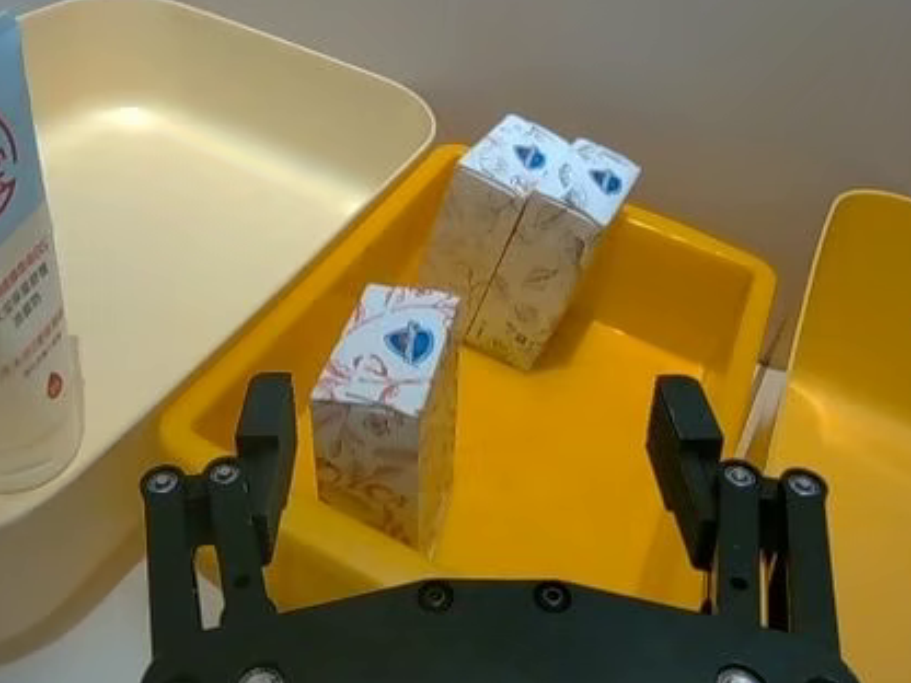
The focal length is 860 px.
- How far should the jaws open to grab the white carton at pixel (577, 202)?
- 3.4 cm
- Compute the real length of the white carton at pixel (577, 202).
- 11.3 cm
